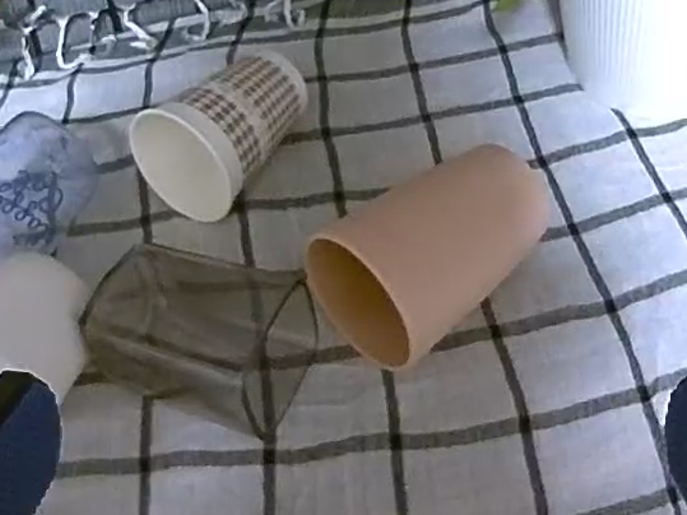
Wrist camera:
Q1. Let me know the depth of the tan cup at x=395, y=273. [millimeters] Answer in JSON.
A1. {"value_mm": 322}

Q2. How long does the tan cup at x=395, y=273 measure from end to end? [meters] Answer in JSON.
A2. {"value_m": 0.120}

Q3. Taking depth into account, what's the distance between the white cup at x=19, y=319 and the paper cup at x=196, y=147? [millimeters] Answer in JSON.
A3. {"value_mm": 130}

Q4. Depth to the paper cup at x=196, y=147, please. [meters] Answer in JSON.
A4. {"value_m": 0.407}

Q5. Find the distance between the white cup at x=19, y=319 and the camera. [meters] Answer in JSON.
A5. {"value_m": 0.331}

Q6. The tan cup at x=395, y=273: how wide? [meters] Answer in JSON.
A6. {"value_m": 0.065}

